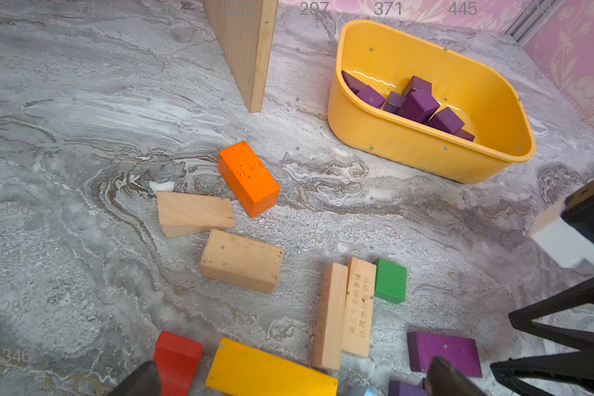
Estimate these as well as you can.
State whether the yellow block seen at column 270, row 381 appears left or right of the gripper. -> Left for the yellow block seen at column 270, row 381.
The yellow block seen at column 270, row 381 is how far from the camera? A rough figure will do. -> Approximately 19 cm.
